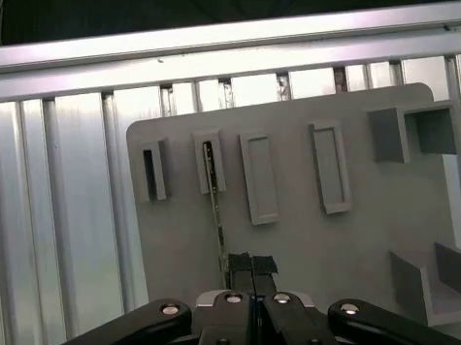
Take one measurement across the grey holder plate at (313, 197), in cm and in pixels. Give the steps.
Physical size ≈ 20.6 cm
Edges: (142, 242), (448, 200)
Apparent size = √((448 − 142)² + (242 − 200)²) = 309 px
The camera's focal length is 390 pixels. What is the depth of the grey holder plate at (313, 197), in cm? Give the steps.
Distance from the camera = focal length × physical size / apparent size = 390 × 20.6 / 309 = 26.0 cm
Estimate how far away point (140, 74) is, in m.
0.26
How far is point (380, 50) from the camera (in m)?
0.27
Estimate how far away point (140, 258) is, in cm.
25.6
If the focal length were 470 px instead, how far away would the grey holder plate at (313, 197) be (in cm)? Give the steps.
Distance from the camera = focal length × physical size / apparent size = 470 × 20.6 / 309 = 31.3 cm
